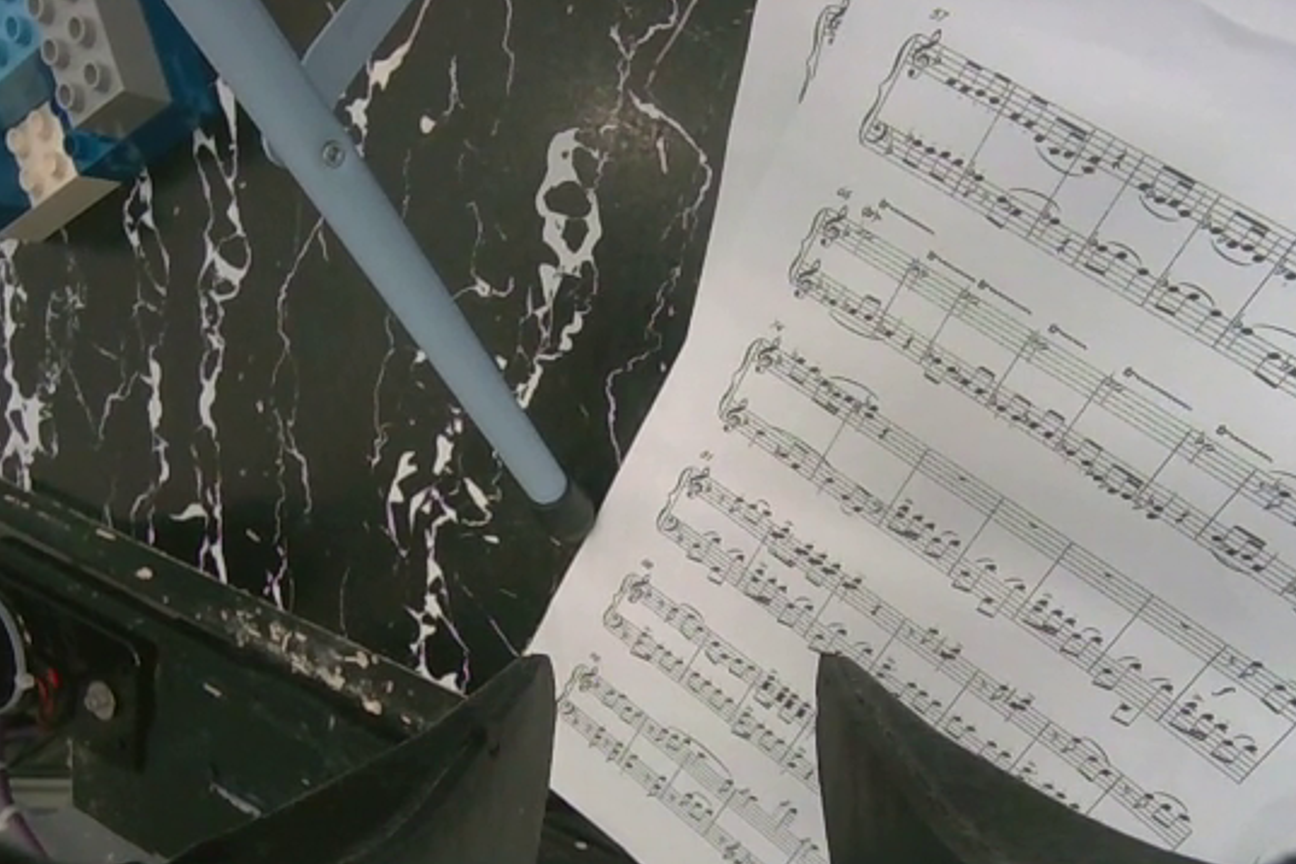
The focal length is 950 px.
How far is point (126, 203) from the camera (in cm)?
38.8
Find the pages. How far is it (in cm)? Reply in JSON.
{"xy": [1053, 503], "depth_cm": 24.9}
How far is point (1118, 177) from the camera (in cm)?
22.4
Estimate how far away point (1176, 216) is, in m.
0.220
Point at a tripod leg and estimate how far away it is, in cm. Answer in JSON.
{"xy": [380, 237], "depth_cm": 19.6}
